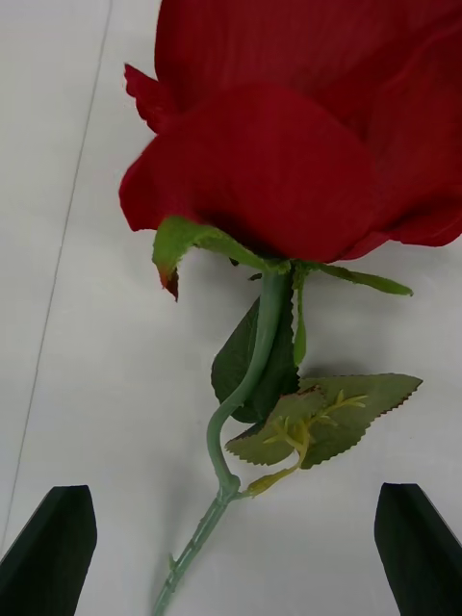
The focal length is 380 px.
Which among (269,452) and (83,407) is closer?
(269,452)

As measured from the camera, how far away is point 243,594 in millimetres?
167

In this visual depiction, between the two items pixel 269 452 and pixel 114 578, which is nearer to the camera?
pixel 269 452

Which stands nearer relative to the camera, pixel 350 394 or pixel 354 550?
pixel 350 394

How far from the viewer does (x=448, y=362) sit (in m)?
0.13

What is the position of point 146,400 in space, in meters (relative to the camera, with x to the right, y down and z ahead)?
(-0.032, 0.037, 0.151)

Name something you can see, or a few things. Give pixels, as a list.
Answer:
- stem (252, 372)
- bloom (289, 136)

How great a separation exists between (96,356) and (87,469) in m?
0.05

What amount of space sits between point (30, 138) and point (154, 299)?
2.82 inches

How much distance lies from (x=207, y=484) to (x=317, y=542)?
0.168 feet

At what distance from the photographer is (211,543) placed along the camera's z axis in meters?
0.16

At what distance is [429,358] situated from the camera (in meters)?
0.13

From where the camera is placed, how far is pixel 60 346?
15.1 centimetres

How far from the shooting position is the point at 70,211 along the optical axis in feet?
0.45

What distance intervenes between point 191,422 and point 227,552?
64 mm

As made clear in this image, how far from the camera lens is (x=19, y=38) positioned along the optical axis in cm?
12.5

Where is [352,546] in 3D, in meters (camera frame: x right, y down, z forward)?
(0.052, 0.097, 0.153)

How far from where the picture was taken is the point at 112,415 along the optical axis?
0.508 ft
